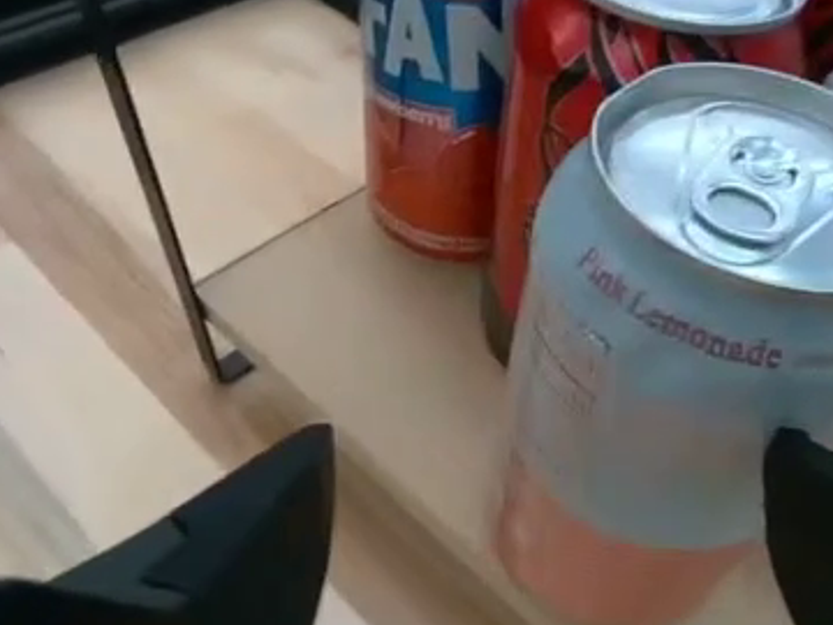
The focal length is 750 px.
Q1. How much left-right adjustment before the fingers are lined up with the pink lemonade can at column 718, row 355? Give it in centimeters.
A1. 2.0 cm to the right

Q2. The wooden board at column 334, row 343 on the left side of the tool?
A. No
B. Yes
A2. B

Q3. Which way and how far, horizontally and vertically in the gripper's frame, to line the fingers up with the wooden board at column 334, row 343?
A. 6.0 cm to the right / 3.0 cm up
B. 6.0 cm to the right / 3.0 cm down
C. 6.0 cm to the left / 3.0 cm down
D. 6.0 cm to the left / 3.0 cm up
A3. C

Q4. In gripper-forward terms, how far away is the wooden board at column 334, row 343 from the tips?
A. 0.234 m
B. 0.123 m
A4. B

